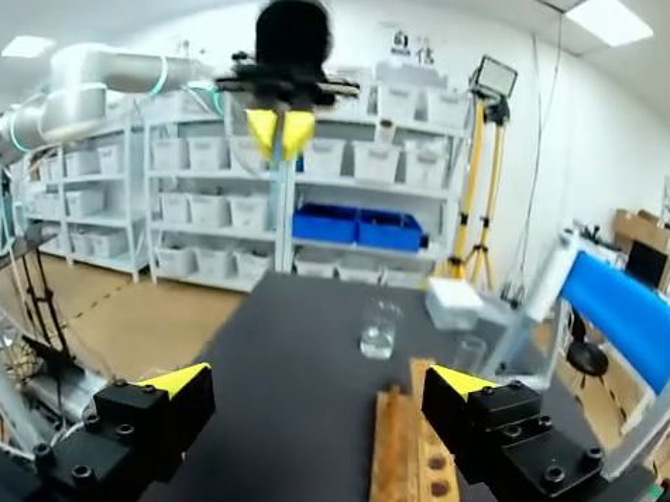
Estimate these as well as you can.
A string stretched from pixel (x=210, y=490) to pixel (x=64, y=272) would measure 332.1 centimetres.
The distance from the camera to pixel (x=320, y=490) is 25.0 centimetres.
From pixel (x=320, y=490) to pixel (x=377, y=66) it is 253.2 centimetres.
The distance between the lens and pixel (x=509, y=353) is 36.0 centimetres.
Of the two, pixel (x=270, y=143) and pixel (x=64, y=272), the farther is pixel (x=64, y=272).
